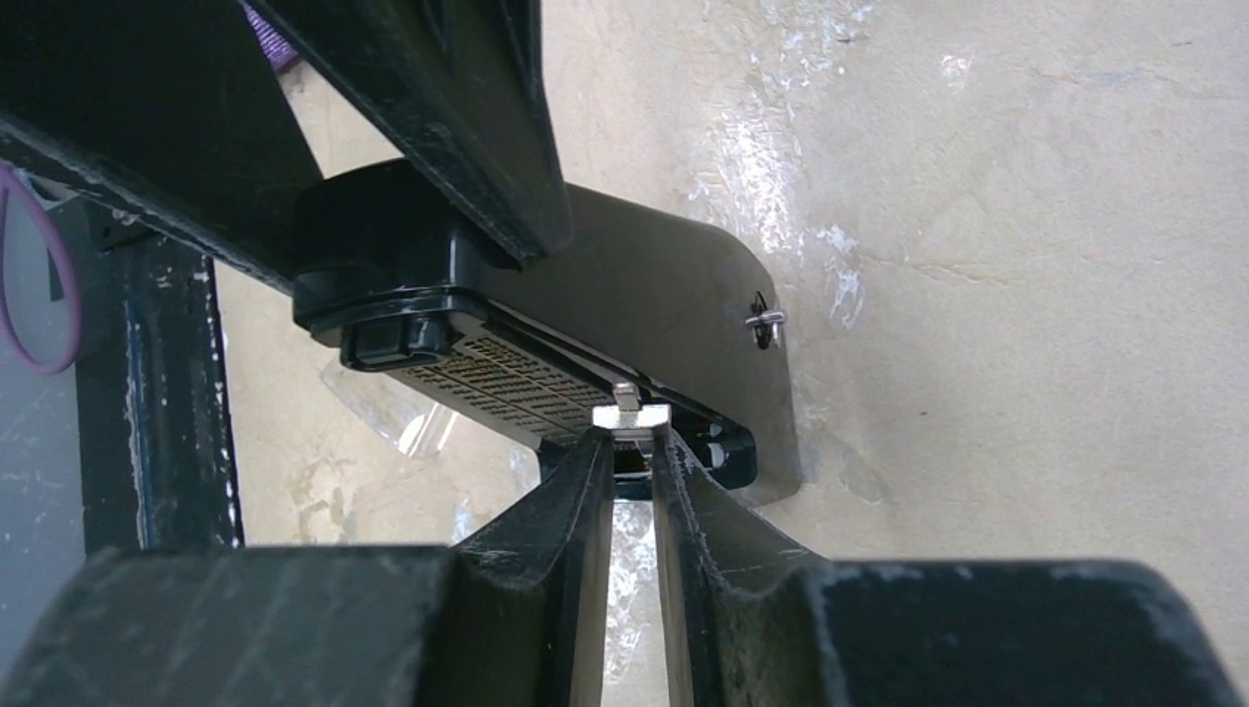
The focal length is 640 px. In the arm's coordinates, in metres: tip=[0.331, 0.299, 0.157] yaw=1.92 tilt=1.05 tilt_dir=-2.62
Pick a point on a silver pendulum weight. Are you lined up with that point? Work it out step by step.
Silver pendulum weight: at (634, 417)
Where the gripper would land, going straight down: (722, 485)
Error right in the image ≈ 0.004 m
Error up in the image ≈ 0.013 m
Image right, in the arm's axes = (cos(yaw), sin(yaw)) = (cos(1.92), sin(1.92)) = (-0.342, 0.940)
Image up, in the arm's axes = (-sin(yaw), cos(yaw)) = (-0.940, -0.342)
Move = error right × image right + error up × image up = 0.004 × (-0.342, 0.940) + 0.013 × (-0.940, -0.342) = (-0.014, -0.001) m
Goal = tip + move = (0.331, 0.299) + (-0.014, -0.001) = (0.317, 0.298) m
Distance to move = √((-0.014)² + (-0.001)²) = 0.014 m
Lined up (within 0.02 m)? 0.014 < 0.02, so yes
